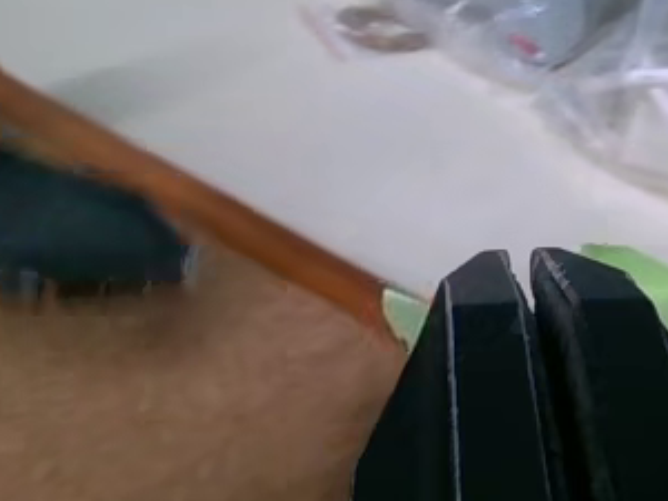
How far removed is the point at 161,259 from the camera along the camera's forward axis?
0.17 metres

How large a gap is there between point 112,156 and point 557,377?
256 mm

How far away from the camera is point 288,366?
0.790 ft

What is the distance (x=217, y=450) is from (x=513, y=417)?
15.9cm

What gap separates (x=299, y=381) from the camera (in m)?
0.24

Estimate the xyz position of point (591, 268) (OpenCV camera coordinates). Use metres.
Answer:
(0.025, 0.002, 0.082)

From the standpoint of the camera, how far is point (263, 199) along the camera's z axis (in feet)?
1.01

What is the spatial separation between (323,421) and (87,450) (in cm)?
5.7

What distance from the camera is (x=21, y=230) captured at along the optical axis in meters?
0.17

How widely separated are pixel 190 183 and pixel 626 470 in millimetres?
250

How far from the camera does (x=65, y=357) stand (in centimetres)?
23.3

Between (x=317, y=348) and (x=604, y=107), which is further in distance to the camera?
(x=604, y=107)

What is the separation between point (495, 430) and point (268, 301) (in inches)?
7.86

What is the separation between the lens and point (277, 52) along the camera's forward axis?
0.41 metres

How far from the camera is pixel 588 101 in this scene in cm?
36.7

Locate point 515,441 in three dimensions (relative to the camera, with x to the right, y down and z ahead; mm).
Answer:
(13, 14, 63)

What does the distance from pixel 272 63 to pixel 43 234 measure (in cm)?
24.6

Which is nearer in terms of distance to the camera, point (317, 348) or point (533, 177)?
point (317, 348)

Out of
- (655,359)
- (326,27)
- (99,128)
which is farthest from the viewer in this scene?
(326,27)

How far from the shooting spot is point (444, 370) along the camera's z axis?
0.233 ft

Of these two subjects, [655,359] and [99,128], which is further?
[99,128]

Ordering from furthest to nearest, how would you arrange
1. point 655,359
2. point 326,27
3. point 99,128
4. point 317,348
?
1. point 326,27
2. point 99,128
3. point 317,348
4. point 655,359

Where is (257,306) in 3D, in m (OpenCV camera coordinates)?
(-0.022, 0.016, 0.259)
